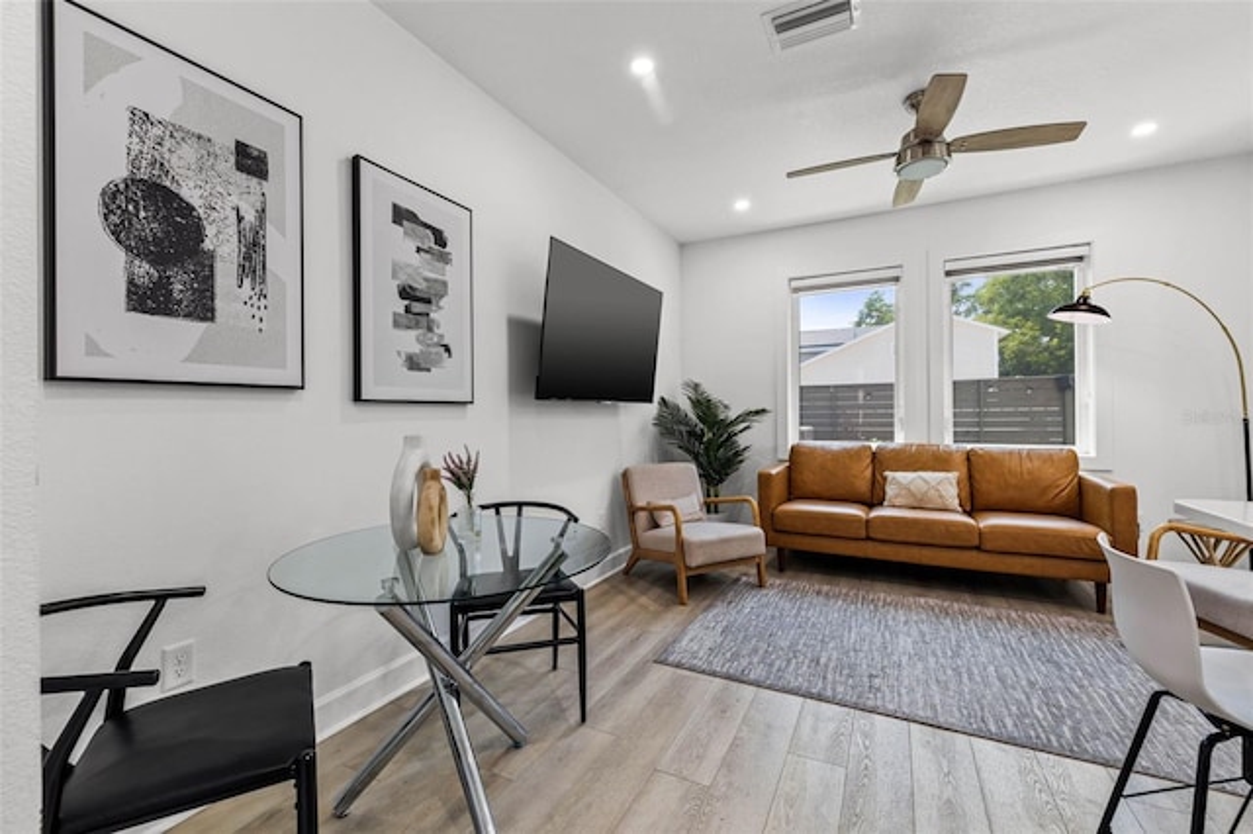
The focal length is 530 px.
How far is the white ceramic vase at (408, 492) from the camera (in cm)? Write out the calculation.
Edges: (416, 435), (400, 549)
Real size ≈ 34.8 cm
Apparent size = √((416 - 400)² + (549 - 435)²) = 115 px
Distance from the camera = focal length × real size / apparent size = 530 × 34.8 / 115 = 160.4 cm
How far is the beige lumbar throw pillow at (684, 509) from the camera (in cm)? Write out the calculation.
Edges: (652, 516), (701, 505)
Real size ≈ 37.6 cm
Apparent size = √((701 - 652)² + (516 - 505)²) = 50 px
Distance from the camera = focal length × real size / apparent size = 530 × 37.6 / 50 = 398.6 cm
